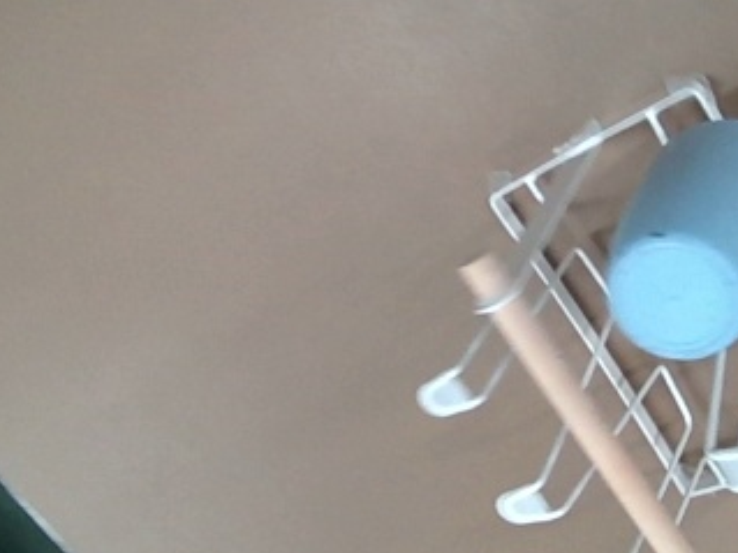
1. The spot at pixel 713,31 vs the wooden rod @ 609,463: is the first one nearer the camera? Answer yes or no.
No
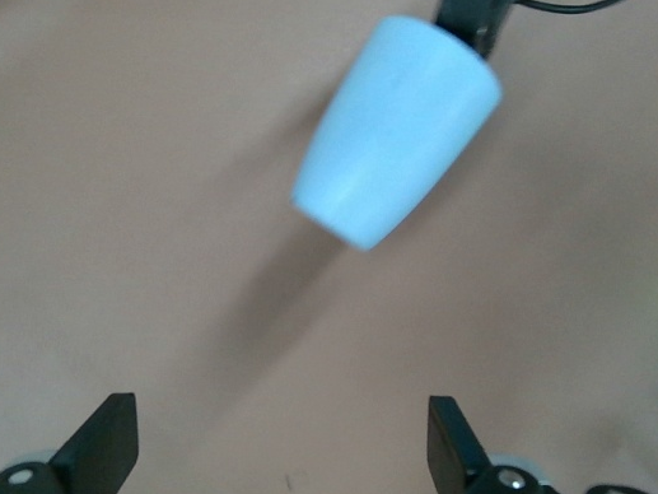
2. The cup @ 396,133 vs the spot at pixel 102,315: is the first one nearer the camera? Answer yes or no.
Yes
